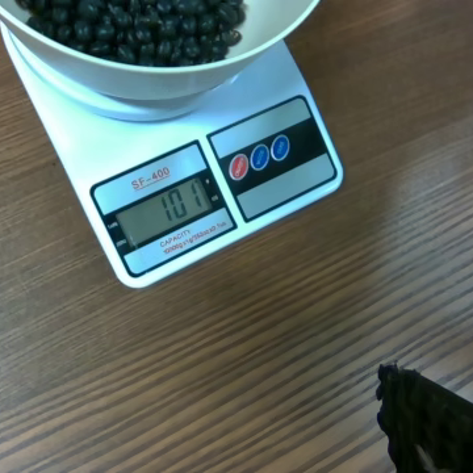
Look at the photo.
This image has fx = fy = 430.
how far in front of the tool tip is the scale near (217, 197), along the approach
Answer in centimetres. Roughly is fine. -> 16
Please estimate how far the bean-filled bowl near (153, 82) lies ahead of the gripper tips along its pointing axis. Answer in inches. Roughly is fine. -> 4
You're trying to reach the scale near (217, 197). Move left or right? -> right
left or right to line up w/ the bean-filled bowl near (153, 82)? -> left
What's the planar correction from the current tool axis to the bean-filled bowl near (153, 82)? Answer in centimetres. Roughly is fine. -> left 1; up 5
